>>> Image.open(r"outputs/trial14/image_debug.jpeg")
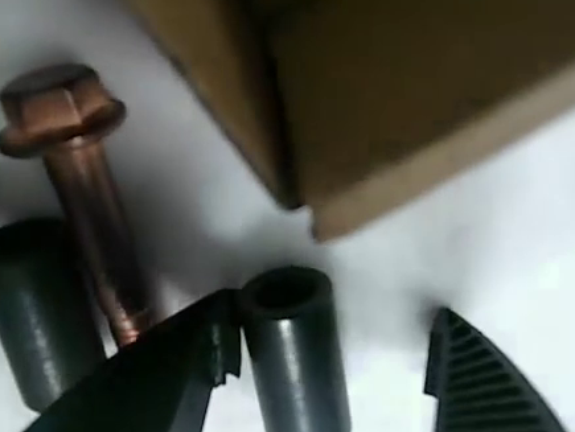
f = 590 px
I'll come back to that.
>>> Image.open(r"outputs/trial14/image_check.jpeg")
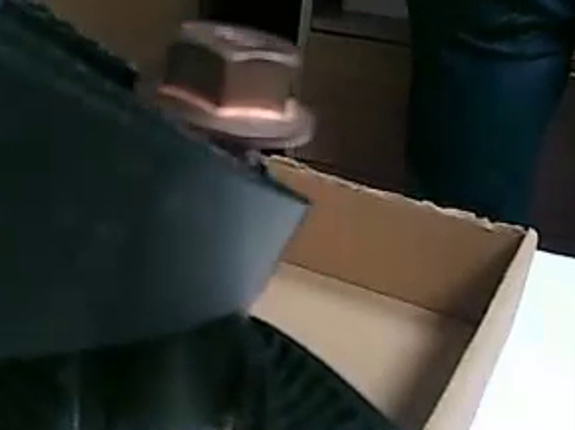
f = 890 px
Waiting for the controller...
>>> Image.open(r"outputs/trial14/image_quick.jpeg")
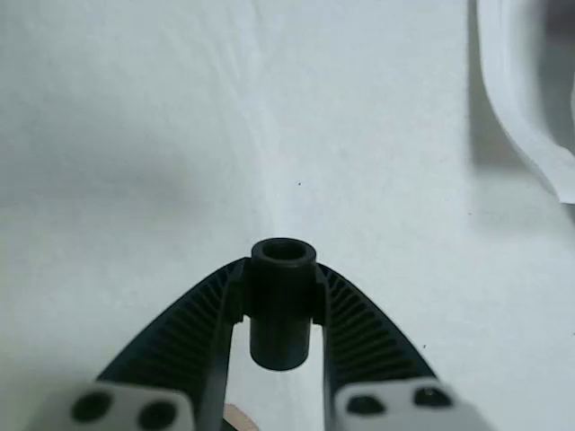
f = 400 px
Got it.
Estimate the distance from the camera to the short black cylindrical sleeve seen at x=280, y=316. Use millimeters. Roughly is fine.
The picture puts the short black cylindrical sleeve seen at x=280, y=316 at a depth of 128 mm.
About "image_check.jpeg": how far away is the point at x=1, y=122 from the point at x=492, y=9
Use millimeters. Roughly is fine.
The point at x=492, y=9 and the point at x=1, y=122 sit about 802 mm from each other.
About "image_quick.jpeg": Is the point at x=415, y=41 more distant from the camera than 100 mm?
yes
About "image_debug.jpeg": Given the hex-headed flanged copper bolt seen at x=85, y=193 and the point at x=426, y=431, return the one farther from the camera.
Between the hex-headed flanged copper bolt seen at x=85, y=193 and the point at x=426, y=431, the one lying at greater depth is the point at x=426, y=431.
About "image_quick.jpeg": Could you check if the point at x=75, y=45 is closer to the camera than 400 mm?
yes
